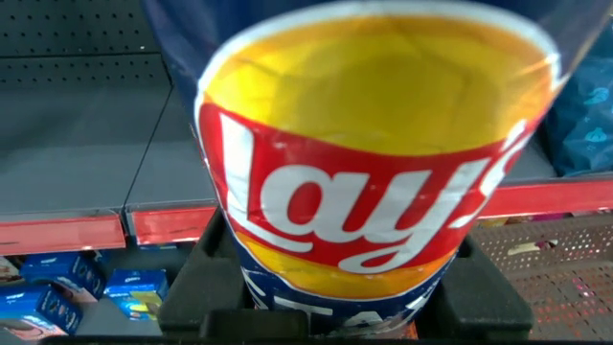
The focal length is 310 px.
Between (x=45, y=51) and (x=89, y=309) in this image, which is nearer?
(x=45, y=51)

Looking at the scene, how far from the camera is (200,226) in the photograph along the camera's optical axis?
1.094 feet

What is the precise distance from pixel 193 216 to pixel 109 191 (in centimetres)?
10.6

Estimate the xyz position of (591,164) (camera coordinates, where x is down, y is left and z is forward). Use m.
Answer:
(-0.012, -0.334, 0.366)

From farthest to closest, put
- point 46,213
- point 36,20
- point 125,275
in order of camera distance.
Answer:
1. point 125,275
2. point 36,20
3. point 46,213

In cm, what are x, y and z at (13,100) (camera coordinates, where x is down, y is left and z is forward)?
(-11.8, 46.3, 48.6)

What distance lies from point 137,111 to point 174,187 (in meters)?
0.186

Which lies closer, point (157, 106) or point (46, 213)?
point (46, 213)

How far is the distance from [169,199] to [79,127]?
8.55 inches

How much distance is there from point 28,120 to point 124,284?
32.3cm

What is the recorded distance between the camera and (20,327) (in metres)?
0.546

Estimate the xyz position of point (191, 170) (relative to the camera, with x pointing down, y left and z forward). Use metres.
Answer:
(-0.005, 0.137, 0.370)

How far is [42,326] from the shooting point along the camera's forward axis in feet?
1.809

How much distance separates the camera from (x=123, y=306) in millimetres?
609

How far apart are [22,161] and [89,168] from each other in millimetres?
94

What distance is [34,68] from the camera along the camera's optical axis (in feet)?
1.631

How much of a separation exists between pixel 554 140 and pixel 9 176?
0.660m

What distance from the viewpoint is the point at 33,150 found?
0.398 metres

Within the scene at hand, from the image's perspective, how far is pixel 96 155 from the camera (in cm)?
39.0

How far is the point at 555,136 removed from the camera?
1.250 feet

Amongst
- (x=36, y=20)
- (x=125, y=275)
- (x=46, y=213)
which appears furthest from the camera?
(x=125, y=275)

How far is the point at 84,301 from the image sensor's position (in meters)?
0.622

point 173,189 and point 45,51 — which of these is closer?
point 173,189
